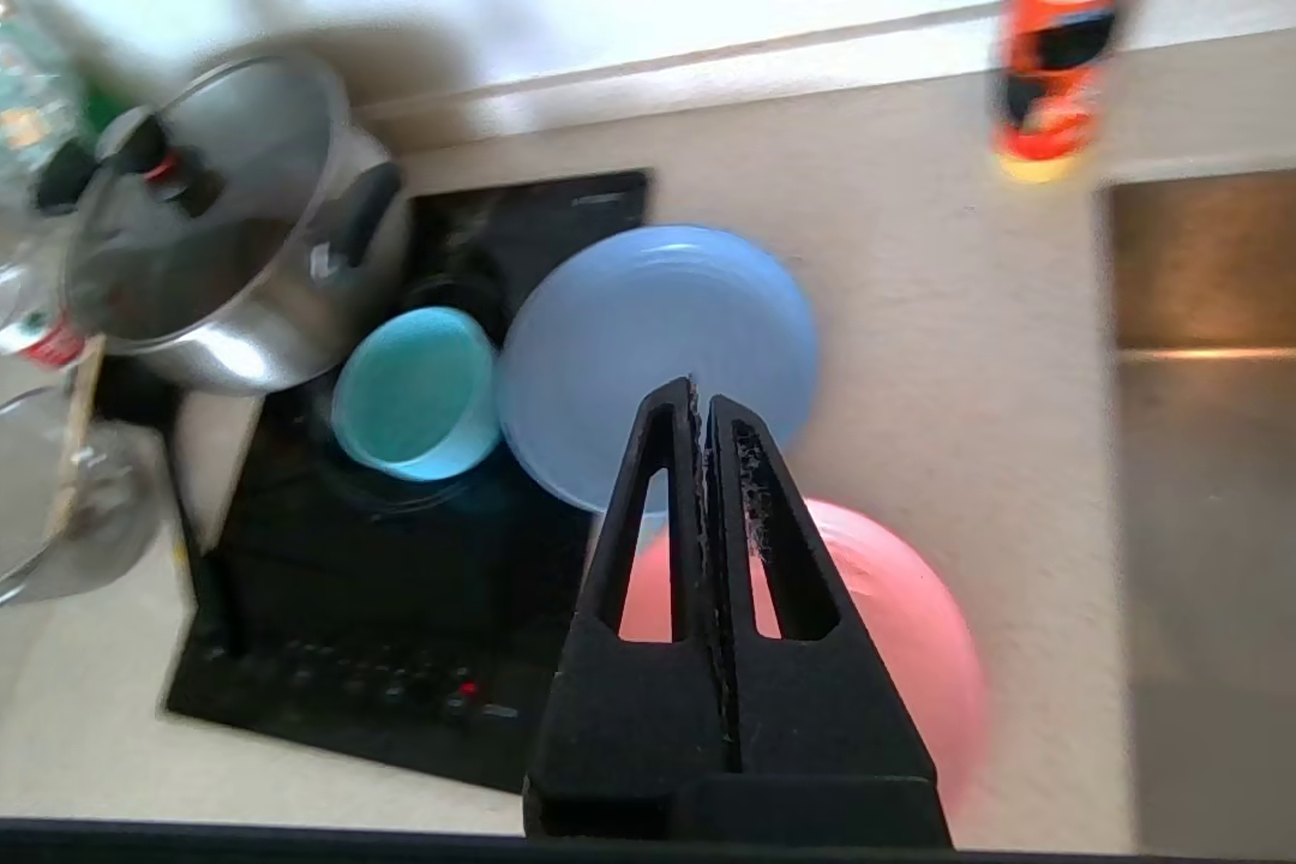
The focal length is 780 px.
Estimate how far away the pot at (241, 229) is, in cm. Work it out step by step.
Actual span ≈ 25.8 cm
Edge pixels: (208, 389), (278, 57)
Span in the image = √((278 − 208)² + (389 − 57)²) = 339 px
Depth = focal length × actual span / span in the image = 780 × 25.8 / 339 = 59.4 cm
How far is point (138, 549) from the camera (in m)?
0.614
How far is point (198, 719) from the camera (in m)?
0.538
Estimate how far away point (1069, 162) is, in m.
0.452
